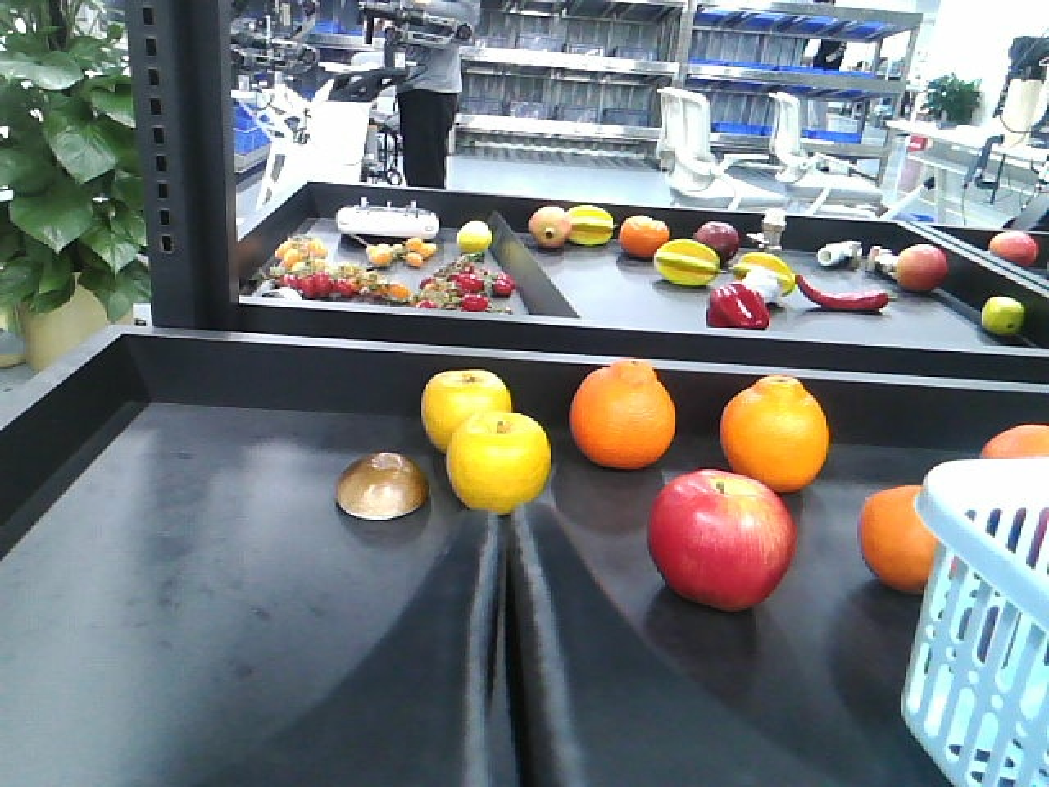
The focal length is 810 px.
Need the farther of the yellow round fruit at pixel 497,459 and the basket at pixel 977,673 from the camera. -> yellow round fruit
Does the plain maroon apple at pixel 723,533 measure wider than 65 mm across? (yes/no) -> Yes
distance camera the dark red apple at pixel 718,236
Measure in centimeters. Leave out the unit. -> 144
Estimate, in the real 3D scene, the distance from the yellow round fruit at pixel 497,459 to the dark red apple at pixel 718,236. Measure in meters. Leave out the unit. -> 0.95
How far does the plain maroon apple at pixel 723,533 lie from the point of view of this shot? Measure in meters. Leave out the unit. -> 0.53
